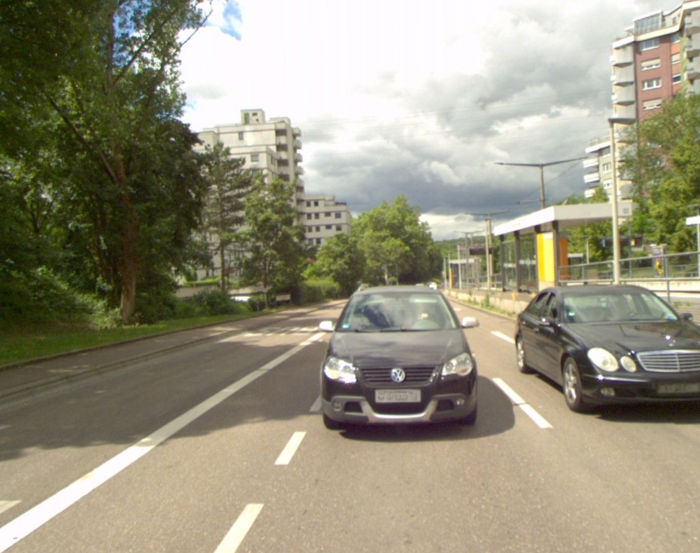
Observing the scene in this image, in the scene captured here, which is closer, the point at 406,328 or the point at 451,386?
the point at 451,386

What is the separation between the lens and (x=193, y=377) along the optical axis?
11.3 metres

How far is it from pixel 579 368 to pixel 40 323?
1939 centimetres

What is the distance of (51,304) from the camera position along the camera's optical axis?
74.1ft

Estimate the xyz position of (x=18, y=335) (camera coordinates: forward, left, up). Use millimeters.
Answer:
(18745, 10268, -1860)

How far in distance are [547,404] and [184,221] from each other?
20.1 m

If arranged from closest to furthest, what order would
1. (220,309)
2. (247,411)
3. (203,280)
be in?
(247,411)
(220,309)
(203,280)

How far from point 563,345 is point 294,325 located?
18.4 meters

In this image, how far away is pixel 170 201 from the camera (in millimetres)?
24193

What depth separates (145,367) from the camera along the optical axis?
42.2 ft

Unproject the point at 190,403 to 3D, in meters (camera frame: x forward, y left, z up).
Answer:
(8.56, 2.29, -1.85)

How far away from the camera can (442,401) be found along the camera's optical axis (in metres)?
5.80

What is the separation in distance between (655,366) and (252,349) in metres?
11.6

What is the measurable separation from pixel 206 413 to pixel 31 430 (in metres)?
2.06

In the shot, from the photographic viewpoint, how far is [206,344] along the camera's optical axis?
16817 millimetres

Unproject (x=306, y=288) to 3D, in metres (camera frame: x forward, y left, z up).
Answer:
(45.41, 3.22, -0.97)

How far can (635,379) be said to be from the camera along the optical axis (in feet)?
20.2

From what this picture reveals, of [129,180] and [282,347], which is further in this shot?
[129,180]

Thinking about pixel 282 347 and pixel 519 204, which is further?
pixel 519 204

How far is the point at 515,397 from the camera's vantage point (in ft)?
26.3

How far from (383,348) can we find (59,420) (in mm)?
4516

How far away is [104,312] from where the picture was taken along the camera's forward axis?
2373 centimetres

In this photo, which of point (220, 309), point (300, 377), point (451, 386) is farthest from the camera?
point (220, 309)
